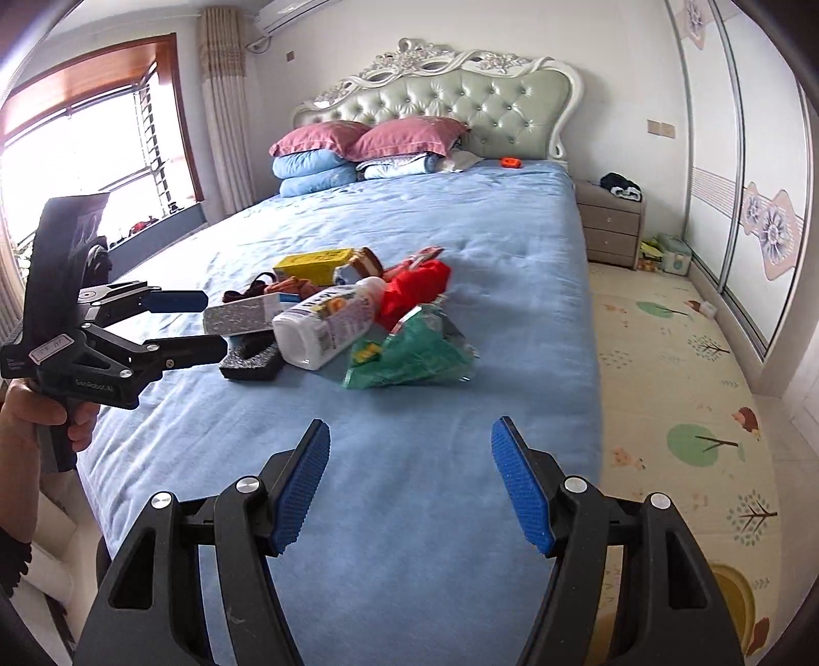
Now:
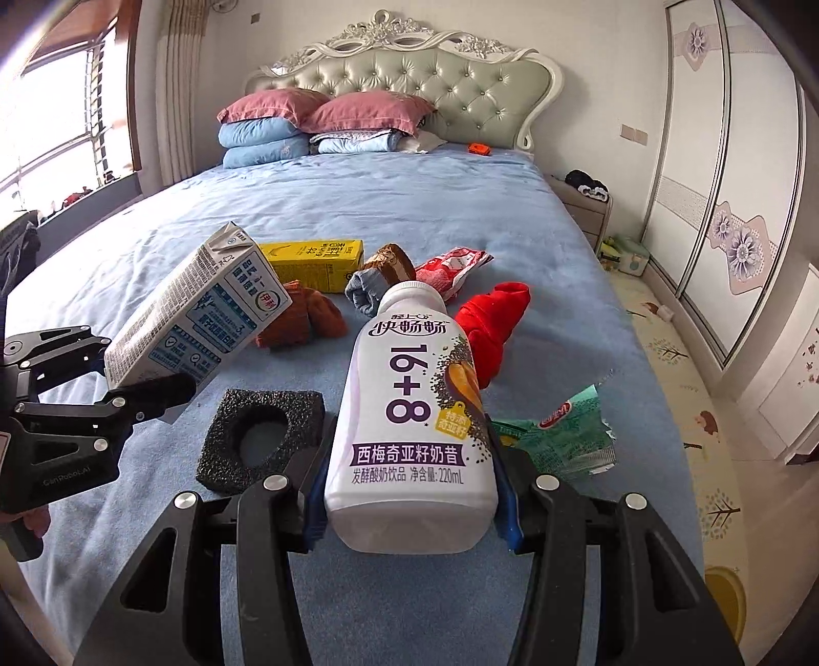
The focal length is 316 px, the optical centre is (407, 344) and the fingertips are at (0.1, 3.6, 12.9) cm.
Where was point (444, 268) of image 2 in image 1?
[409, 262]
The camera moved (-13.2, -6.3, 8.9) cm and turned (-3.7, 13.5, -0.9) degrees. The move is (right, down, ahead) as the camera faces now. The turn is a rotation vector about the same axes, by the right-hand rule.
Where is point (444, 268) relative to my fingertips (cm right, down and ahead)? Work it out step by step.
In image 1: (409, 262)
Lens distortion: small
Corrected for the turn = (409, 262) rotated by (3.7, -13.5, 0.9) degrees = (334, 237)
Shift in x = 334 - 444 = -110 px
Pixels from centre = 334 - 407 = -73 px
Depth = (focal length * move right - pixels from centre * move ahead) / shift = (316 * (-13.2) - (-73) * 8.9) / (-110) = (-4171.2 - (-649.7)) / (-110) = -3521.5 / (-110) = 32.0 cm
Right of the camera ≈ 3.8 cm
Down from the camera ≈ -7.9 cm
From the fingertips = (right, down, depth) - fingertips = (3.8, -7.9, 32.0) - (0.1, 3.6, 12.9) = (3.7, -11.5, 19.1) cm
Would the fingertips close on that exact spot? no
